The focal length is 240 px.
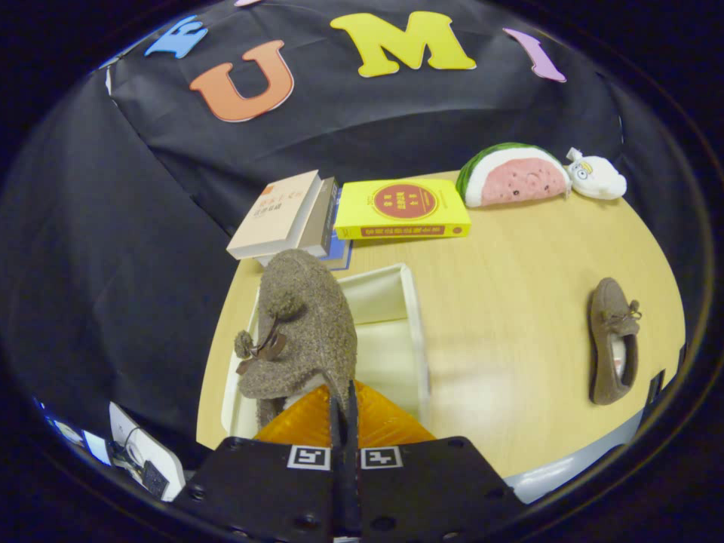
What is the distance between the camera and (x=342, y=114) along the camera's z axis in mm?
590

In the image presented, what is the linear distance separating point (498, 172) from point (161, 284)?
1.06 metres

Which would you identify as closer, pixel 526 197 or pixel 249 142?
pixel 526 197

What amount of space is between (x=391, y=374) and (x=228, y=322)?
1.234ft

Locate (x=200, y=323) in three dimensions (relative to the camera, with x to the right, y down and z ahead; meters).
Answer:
(-0.611, 0.224, 0.758)

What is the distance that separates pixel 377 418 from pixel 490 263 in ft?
1.32

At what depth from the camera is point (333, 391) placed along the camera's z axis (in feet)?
0.38

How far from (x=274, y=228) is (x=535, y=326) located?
51.6 centimetres

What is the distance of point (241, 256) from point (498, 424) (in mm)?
585

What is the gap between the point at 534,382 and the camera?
0.800 ft

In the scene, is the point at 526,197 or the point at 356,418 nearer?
the point at 356,418

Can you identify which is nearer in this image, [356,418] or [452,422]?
[356,418]

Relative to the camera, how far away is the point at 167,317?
635 mm

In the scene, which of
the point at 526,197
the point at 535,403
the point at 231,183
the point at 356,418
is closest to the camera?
the point at 356,418

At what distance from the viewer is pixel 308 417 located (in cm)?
9.4

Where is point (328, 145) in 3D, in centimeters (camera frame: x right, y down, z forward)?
(-10.4, -46.6, 68.1)

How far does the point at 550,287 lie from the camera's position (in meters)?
0.33

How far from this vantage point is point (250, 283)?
0.54 m

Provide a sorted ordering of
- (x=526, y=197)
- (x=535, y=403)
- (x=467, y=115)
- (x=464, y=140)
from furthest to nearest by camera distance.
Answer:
(x=464, y=140)
(x=467, y=115)
(x=526, y=197)
(x=535, y=403)

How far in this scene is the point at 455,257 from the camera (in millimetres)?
438

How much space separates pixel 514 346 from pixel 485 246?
23.2 cm

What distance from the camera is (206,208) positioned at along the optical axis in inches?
32.49

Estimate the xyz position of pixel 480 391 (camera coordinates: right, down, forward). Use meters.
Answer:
(0.167, 0.188, 0.268)
